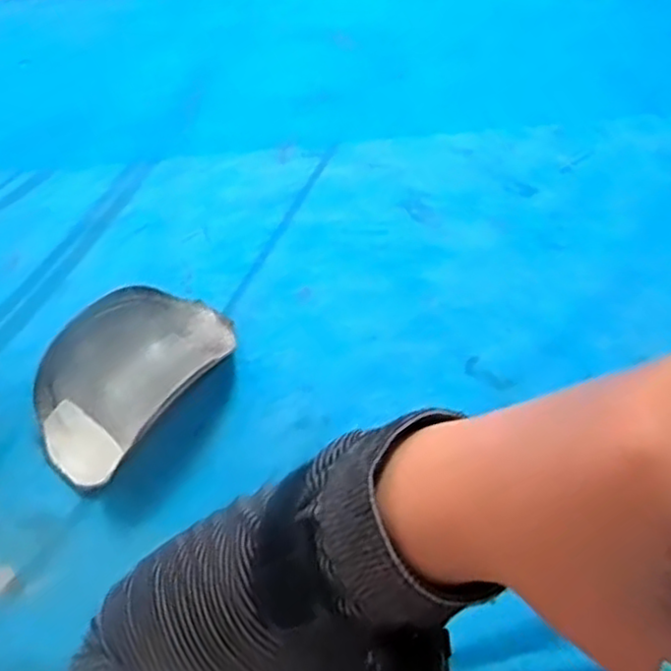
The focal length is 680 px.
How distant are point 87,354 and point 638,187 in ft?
1.492

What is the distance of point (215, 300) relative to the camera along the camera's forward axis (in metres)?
0.516

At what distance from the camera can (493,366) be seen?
480 mm

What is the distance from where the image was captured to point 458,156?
22.98 inches

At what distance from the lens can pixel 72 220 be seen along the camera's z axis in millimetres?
570

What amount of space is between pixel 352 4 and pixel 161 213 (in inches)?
14.67

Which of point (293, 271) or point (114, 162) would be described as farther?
point (114, 162)

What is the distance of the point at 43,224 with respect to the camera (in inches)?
22.52

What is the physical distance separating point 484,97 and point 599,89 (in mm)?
111

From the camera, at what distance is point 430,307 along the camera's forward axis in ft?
1.663

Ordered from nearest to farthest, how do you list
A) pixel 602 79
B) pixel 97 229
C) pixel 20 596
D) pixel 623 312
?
pixel 20 596, pixel 623 312, pixel 97 229, pixel 602 79

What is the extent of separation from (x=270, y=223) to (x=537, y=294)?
21.6cm

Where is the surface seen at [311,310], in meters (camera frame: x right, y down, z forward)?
(-0.018, -0.021, 0.505)

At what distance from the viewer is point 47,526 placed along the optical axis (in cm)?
44.6

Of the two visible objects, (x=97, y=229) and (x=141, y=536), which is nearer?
(x=141, y=536)

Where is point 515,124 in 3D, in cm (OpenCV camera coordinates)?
(16.5, -19.4, 59.9)

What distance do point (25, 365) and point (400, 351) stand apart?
0.272 meters

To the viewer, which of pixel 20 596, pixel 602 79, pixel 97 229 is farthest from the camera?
pixel 602 79

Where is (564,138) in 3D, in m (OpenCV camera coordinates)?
(0.207, -0.179, 0.591)

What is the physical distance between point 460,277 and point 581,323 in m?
0.092

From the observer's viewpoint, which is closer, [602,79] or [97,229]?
[97,229]

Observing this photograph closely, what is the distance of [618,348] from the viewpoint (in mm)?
487

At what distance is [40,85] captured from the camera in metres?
0.654
